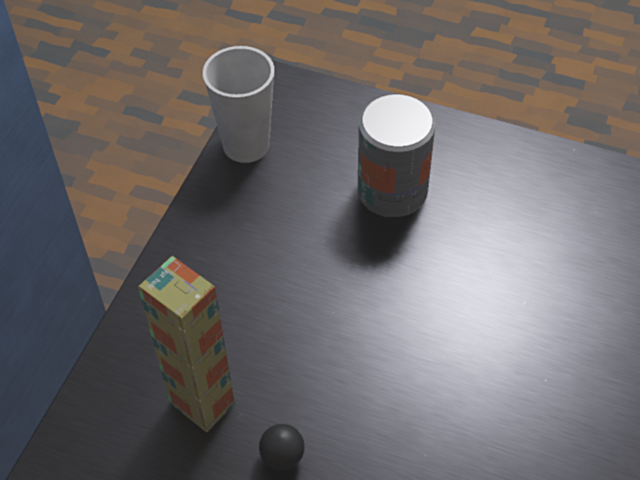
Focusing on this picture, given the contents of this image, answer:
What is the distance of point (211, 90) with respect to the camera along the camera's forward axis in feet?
3.439

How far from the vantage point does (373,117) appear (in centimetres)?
102.3

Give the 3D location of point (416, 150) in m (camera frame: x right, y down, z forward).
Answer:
(0.092, -0.085, 1.007)

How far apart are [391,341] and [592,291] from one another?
0.206 m

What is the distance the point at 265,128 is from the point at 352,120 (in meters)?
0.115

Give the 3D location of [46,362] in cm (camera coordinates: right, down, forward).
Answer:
(-45.6, 20.4, 176.4)

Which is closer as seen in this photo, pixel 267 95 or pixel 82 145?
pixel 267 95

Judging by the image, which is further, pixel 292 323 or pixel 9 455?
pixel 9 455

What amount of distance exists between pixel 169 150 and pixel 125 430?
144.9cm

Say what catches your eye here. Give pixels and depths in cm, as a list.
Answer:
- box (188, 342): 82.4 cm
- cup (242, 111): 105.9 cm

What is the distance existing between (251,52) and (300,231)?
0.190 meters

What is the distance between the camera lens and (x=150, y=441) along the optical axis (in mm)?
944

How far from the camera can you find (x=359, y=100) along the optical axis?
3.895ft

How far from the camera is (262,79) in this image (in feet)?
3.601

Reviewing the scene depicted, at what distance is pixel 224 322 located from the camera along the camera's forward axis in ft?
3.335

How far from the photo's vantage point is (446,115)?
1172 mm

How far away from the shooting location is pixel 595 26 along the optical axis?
255.9cm

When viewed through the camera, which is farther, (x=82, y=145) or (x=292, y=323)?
(x=82, y=145)
